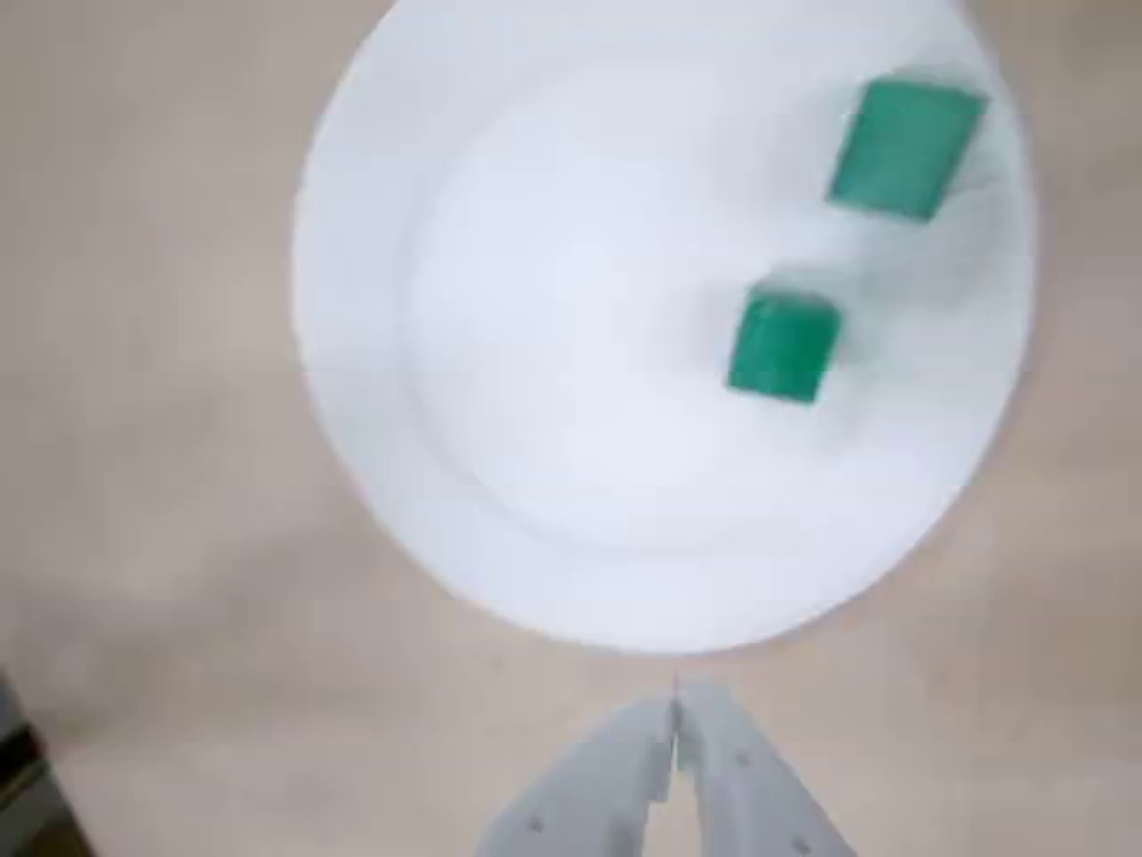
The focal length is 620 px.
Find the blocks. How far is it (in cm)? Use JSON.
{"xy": [782, 347], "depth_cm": 14.9}
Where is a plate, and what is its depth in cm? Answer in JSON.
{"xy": [536, 356], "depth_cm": 17.6}
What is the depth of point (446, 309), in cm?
17.7
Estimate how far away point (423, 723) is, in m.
0.241
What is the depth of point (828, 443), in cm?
16.7
